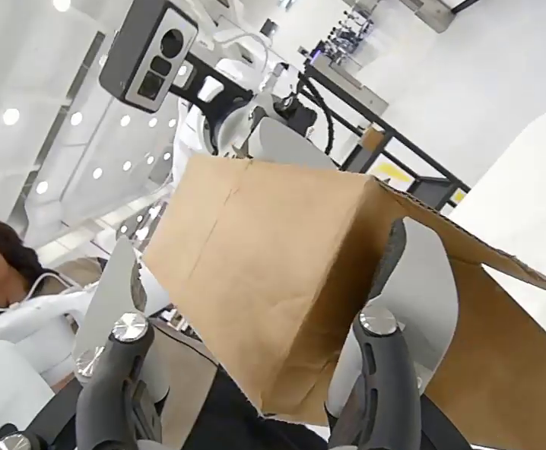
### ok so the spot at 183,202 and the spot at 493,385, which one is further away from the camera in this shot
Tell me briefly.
Probably the spot at 183,202.

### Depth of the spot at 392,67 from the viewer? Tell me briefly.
Approximately 164 inches.

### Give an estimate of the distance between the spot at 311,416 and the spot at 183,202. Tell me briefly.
Around 5 inches, point to point.

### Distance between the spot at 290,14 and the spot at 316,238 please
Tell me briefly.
My estimate is 213 inches.

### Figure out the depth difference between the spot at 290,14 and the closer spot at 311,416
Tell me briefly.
Roughly 184 inches farther from the camera.

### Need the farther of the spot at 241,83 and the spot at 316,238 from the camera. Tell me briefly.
Looks like the spot at 241,83.

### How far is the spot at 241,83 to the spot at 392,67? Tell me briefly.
Around 174 inches, point to point.

